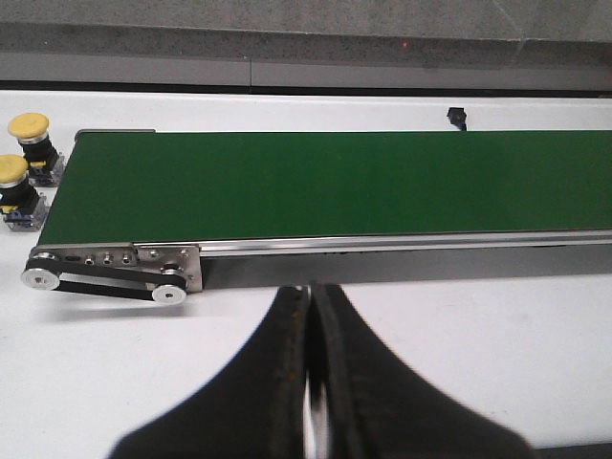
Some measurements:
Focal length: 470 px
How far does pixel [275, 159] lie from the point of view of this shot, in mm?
It's about 474 millimetres away.
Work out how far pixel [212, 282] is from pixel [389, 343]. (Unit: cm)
About 17.3 centimetres apart.
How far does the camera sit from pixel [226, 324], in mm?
It's about 418 millimetres away.
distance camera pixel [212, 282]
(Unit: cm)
Roughly 44.8 centimetres.
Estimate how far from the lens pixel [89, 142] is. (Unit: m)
Somewhere near 0.470 metres.
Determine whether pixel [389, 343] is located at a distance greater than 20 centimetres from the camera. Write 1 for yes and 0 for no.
1
